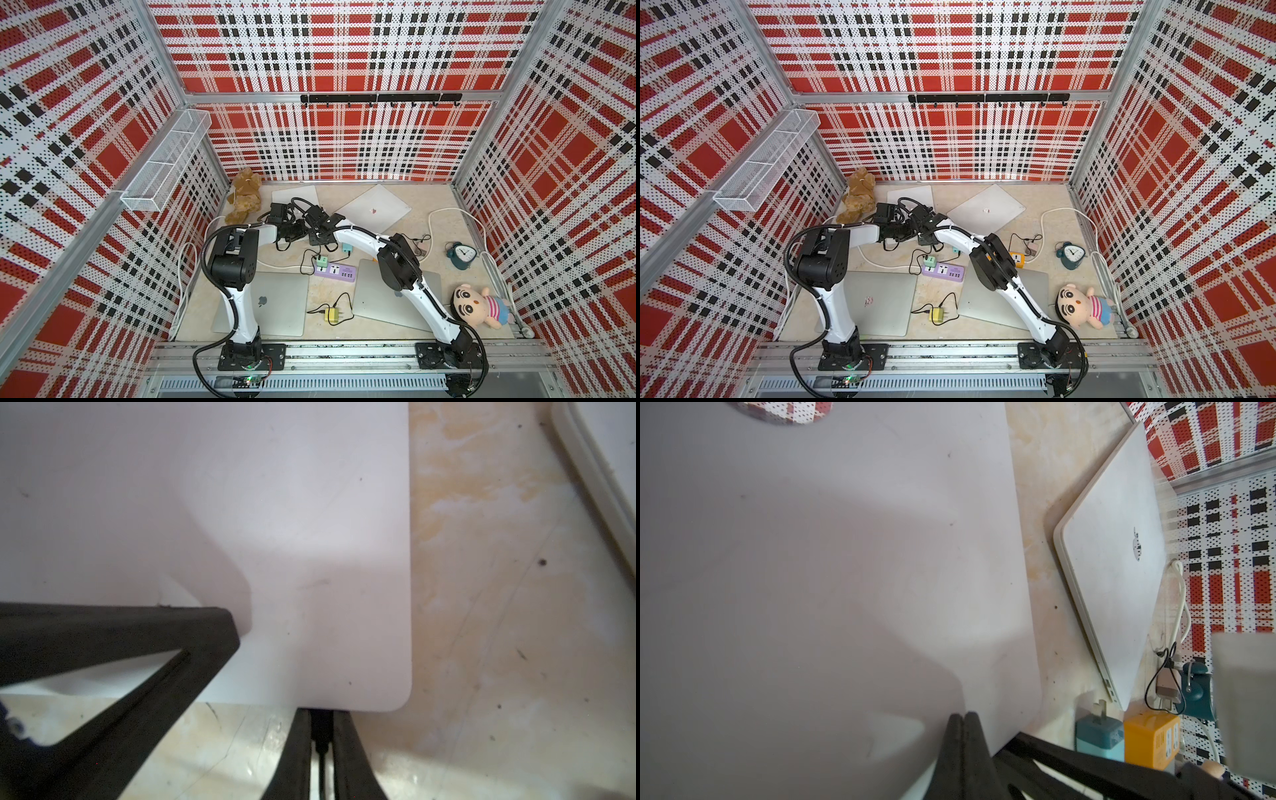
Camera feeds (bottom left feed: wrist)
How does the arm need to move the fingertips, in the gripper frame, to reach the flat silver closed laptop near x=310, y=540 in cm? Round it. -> left 0 cm; up 7 cm; forward 2 cm
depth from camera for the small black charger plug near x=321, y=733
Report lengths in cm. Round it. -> 9 cm
